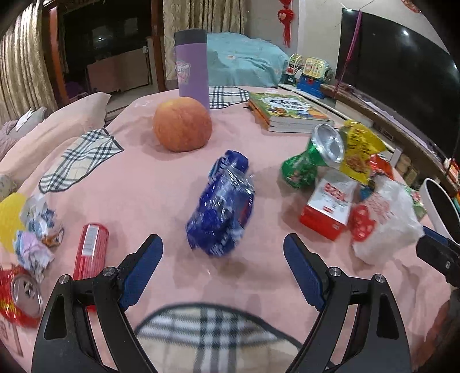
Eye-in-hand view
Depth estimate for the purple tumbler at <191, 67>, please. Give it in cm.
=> Approximately 27.2 cm.
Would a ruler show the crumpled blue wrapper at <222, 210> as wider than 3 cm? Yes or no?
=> Yes.
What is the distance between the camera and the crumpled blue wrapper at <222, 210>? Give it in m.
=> Its depth is about 0.135 m.
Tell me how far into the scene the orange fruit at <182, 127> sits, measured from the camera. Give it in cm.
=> It's 23.9 cm away.
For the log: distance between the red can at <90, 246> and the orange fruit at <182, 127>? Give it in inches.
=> Estimated: 7.6 in.
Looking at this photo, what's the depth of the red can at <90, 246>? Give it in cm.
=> 12.6 cm from the camera.
